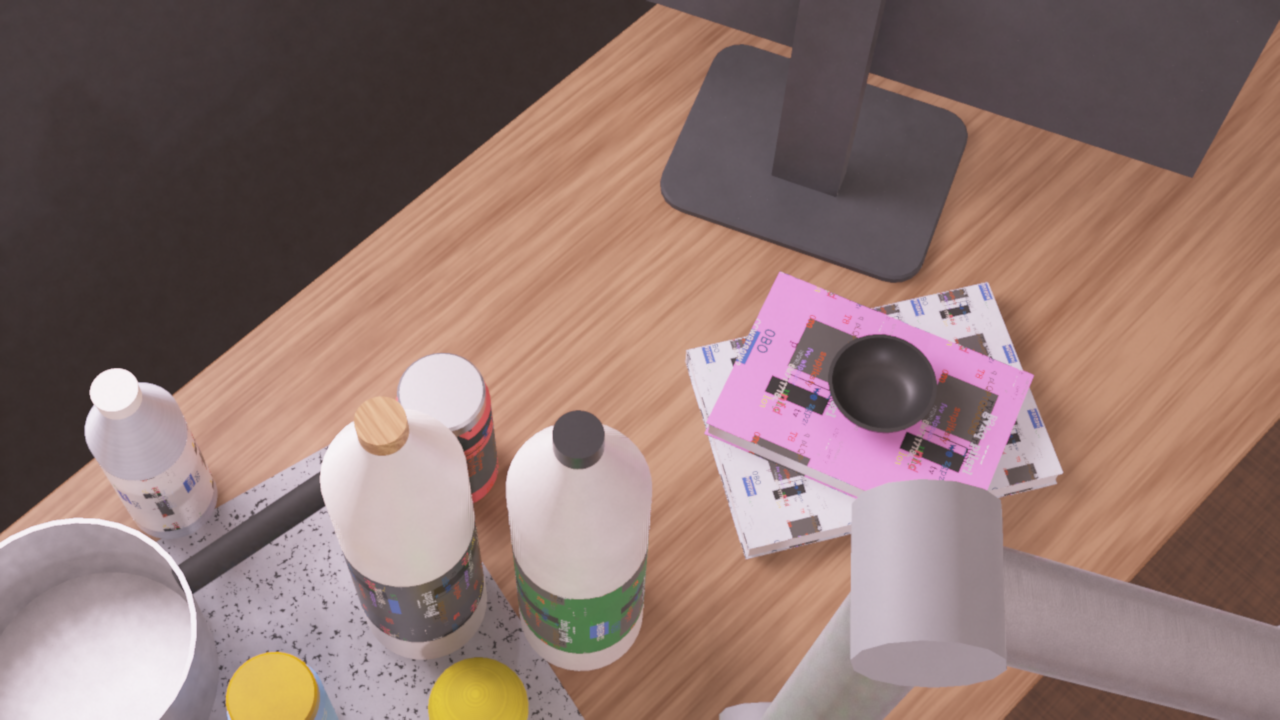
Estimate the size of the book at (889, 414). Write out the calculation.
Actual size ≈ 20.4 cm
Edges: (740, 353), (999, 459)
Size in pixels = √((999 - 740)² + (459 - 353)²) = 280 px
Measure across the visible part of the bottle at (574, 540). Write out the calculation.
Actual size ≈ 8.4 cm
Edges: (511, 540), (648, 540)
Size in pixels = 648 - 511 = 137 px
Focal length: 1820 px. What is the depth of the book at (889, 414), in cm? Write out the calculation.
Depth = focal length · actual size / size in pixels = 1820 · 20.4 / 280 = 132.6 cm
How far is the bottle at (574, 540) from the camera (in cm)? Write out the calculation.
Depth = focal length · actual size / size in pixels = 1820 · 8.4 / 137 = 111.6 cm
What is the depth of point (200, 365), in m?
1.79
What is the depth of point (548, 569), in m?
1.11
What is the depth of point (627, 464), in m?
1.07
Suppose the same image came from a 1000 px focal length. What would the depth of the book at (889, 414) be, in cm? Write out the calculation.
Depth = focal length · actual size / size in pixels = 1000 · 20.4 / 280 = 72.9 cm
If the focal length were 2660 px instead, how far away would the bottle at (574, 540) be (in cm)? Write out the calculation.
Depth = focal length · actual size / size in pixels = 2660 · 8.4 / 137 = 163.1 cm
